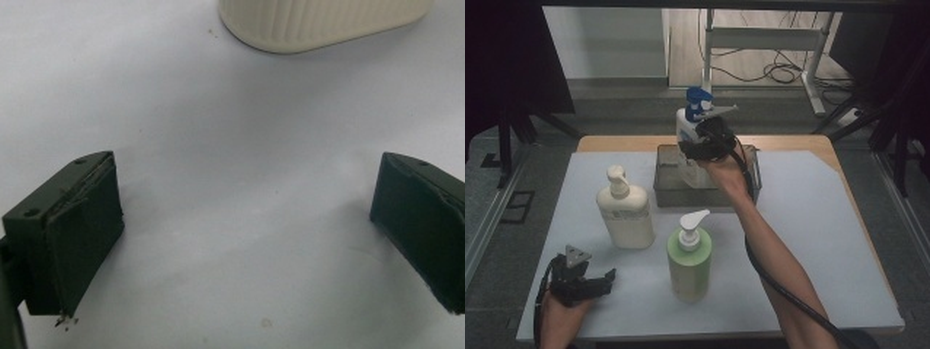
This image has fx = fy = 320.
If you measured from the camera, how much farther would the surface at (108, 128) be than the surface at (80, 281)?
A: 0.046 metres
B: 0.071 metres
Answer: A
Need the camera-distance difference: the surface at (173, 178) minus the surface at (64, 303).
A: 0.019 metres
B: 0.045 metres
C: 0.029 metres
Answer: B
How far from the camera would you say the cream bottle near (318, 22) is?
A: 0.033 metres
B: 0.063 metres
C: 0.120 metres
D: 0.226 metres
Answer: C
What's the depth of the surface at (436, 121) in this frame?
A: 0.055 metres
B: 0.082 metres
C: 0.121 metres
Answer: C
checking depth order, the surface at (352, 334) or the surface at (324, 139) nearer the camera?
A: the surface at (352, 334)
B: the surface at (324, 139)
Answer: A
